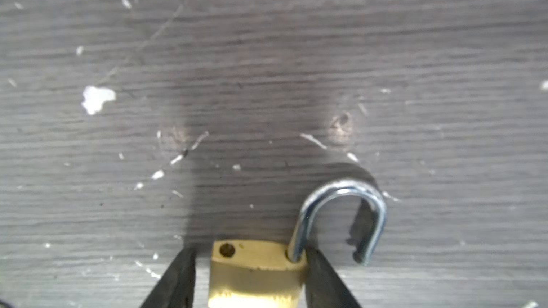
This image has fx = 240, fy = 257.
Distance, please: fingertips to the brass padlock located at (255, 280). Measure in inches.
About 0.4 in
